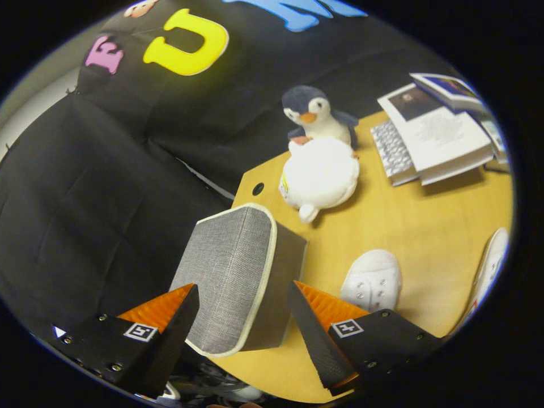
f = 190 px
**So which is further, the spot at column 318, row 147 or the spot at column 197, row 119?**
Ranking the spot at column 318, row 147 and the spot at column 197, row 119 by depth, the farther comes out as the spot at column 197, row 119.

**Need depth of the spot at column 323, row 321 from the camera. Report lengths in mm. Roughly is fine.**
Along the camera's viewing axis, the spot at column 323, row 321 is 83 mm out.

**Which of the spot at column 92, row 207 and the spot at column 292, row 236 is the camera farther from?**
In terms of distance to the camera, between the spot at column 92, row 207 and the spot at column 292, row 236 the larger belongs to the spot at column 92, row 207.

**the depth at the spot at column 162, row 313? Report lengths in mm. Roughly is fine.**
The depth of the spot at column 162, row 313 is 78 mm.

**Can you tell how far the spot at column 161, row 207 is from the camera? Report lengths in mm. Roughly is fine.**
The spot at column 161, row 207 is at a depth of 832 mm.

